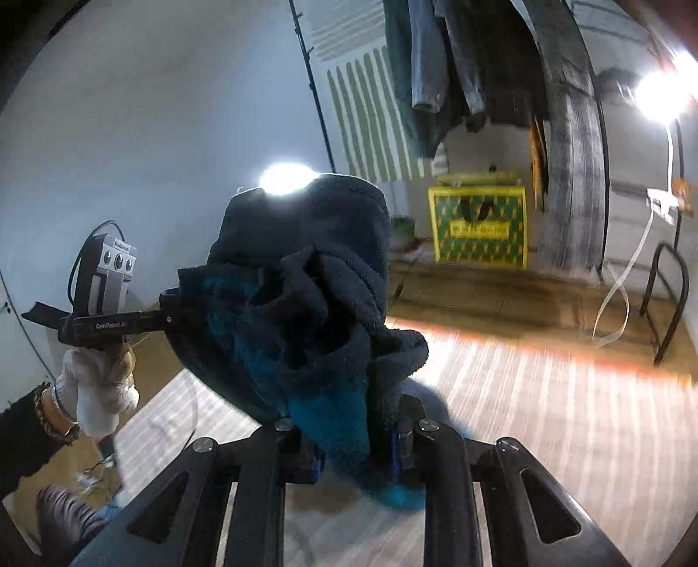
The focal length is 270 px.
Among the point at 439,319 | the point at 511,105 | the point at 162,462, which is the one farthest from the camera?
the point at 439,319

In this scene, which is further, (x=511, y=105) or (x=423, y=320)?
(x=423, y=320)

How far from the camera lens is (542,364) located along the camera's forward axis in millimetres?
343

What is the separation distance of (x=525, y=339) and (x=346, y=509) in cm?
82.5

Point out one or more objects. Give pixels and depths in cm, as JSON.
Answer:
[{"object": "rack", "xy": [312, 87], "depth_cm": 86.5}]

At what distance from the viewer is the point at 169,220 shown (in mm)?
1899

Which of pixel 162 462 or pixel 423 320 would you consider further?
pixel 423 320

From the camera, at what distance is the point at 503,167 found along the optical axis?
766 mm

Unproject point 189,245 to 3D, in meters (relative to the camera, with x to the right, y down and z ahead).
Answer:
(-1.513, -0.526, 2.137)

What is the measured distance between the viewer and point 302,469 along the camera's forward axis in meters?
0.066

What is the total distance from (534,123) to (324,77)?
2.674 feet

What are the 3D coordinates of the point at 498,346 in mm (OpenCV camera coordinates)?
(253, 77, 406)

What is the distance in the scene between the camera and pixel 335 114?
885 mm

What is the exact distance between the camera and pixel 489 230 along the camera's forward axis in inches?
29.42

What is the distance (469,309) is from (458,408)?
2.489 ft

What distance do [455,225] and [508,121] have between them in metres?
0.409

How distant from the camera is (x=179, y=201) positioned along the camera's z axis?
74.64 inches

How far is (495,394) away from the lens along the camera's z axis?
1.076ft
